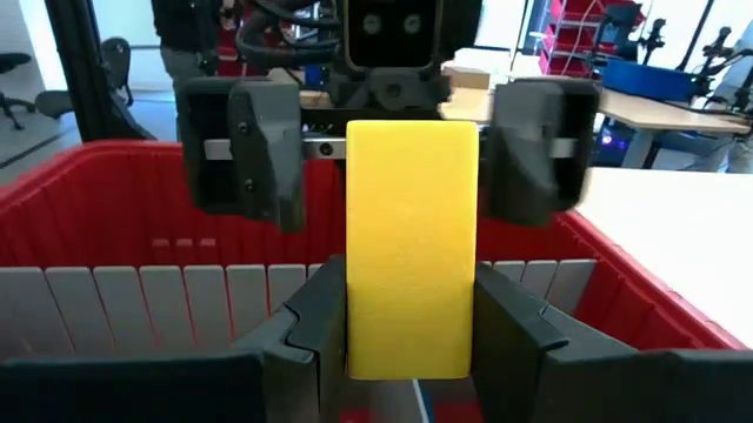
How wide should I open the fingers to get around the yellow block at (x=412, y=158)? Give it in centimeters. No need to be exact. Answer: 3 centimeters
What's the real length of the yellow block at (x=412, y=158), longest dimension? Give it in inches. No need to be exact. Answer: 2 inches
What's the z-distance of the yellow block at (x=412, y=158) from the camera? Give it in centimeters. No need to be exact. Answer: 9 centimeters
